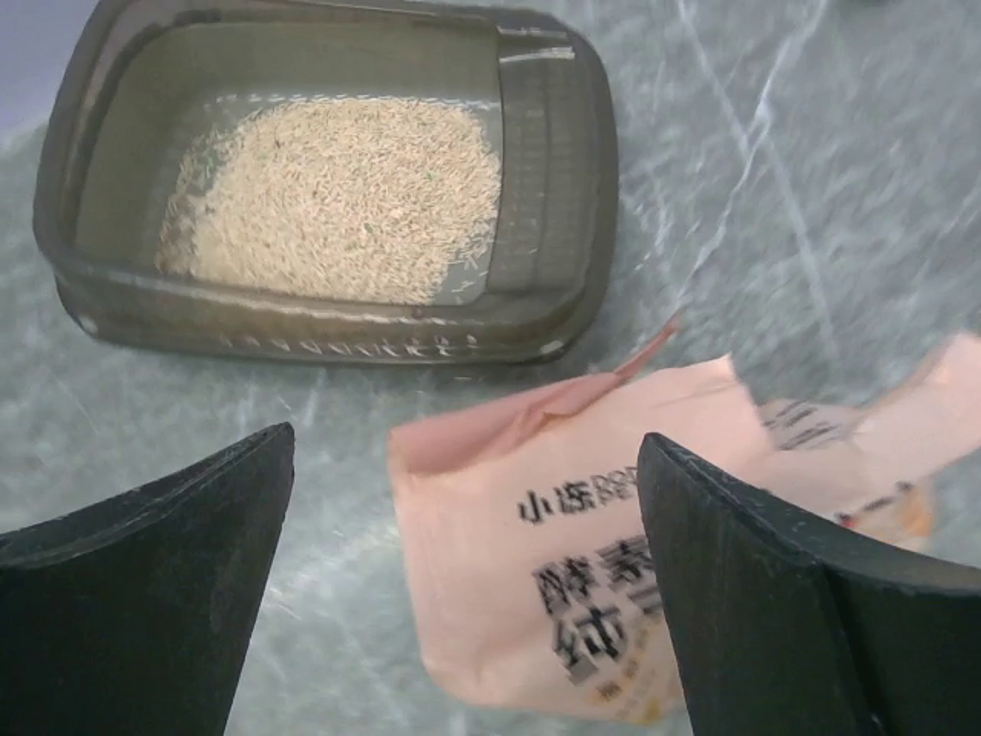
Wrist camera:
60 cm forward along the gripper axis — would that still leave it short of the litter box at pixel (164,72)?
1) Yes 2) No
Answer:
2
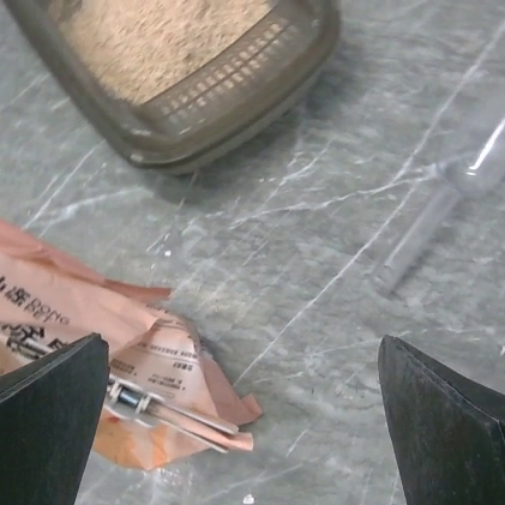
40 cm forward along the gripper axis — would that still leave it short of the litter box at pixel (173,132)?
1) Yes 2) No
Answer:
2
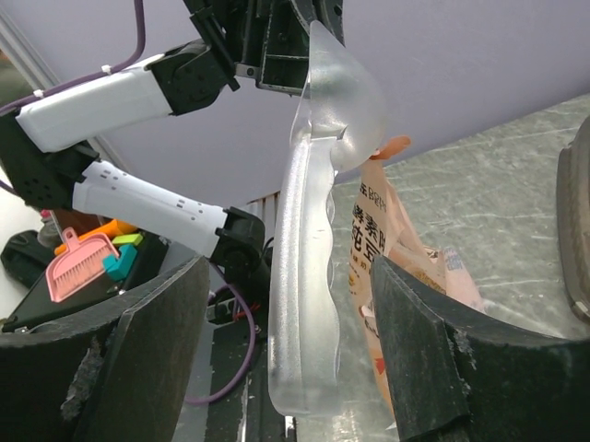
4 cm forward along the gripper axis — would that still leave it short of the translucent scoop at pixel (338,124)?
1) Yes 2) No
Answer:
1
